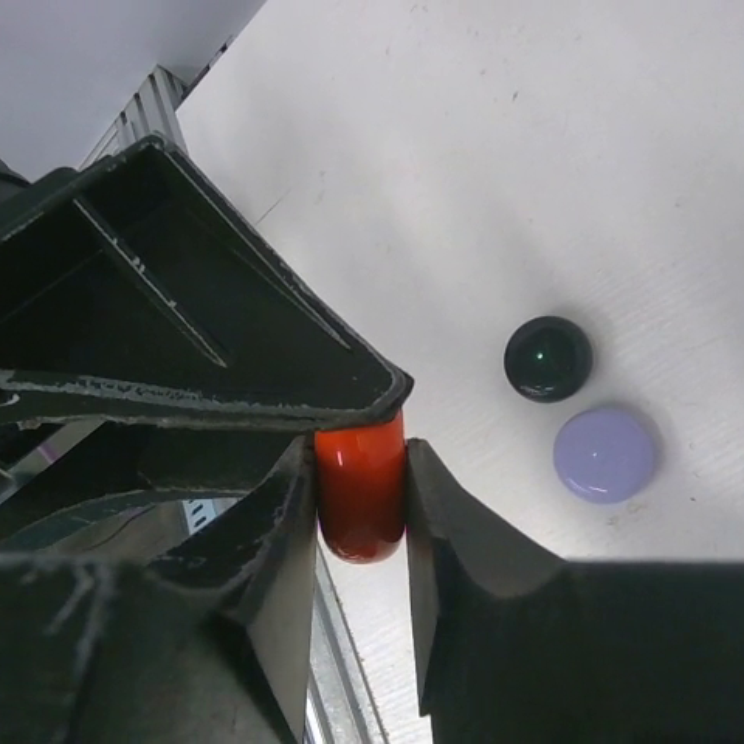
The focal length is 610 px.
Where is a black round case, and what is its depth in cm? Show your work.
Location: (547, 360)
Edges: (504, 359), (591, 359)
Span in pixels = 591 − 504 = 87 px
Actual span ≈ 4.6 cm
Depth = focal length × actual span / span in pixels = 610 × 4.6 / 87 = 32.3 cm
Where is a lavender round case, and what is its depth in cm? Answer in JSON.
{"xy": [605, 453], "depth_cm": 30.6}
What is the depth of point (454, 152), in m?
0.412
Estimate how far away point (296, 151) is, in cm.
50.8
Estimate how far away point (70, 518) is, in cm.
18.0
